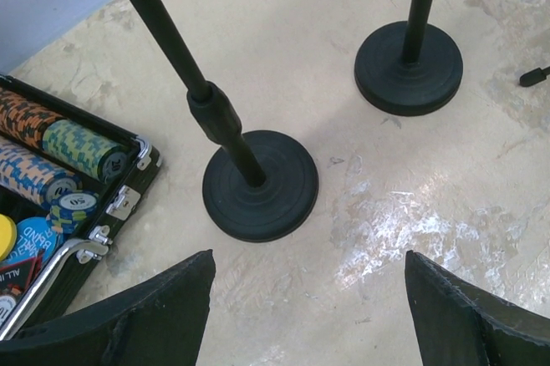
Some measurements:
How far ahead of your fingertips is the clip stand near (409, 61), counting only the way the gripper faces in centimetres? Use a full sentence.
Along where the gripper points, the separation between its tips and the clip stand near (409, 61) is 25.8 cm.

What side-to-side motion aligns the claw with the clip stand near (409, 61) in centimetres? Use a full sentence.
In the left-right direction, the clip stand near (409, 61) is displaced from the claw by 9.0 cm right.

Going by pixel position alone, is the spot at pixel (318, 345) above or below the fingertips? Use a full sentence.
In the picture, the spot at pixel (318, 345) is below the fingertips.

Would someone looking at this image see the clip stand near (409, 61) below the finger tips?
No.

